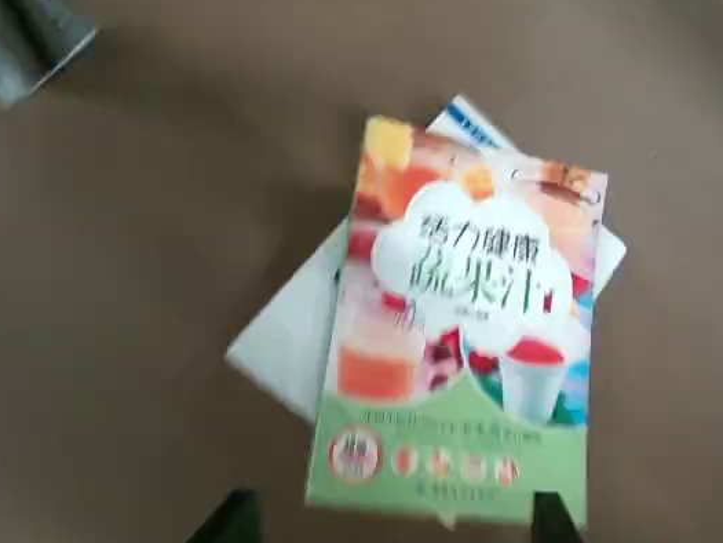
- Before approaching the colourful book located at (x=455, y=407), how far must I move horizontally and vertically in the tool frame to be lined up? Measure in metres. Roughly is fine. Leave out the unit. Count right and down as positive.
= +0.02, +0.02
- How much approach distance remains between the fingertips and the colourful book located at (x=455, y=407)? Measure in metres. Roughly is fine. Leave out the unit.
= 0.18
